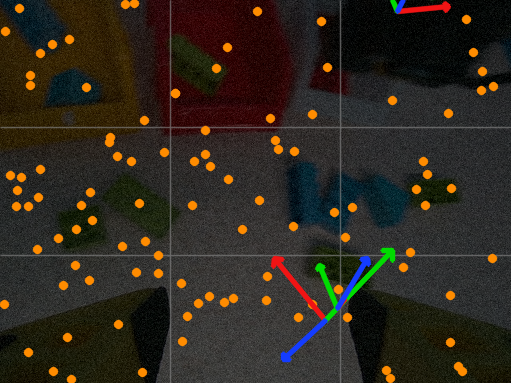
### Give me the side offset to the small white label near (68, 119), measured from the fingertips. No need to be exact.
About 16 cm to the left.

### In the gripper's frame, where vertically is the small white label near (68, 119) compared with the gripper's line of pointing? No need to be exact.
About 1 cm up.

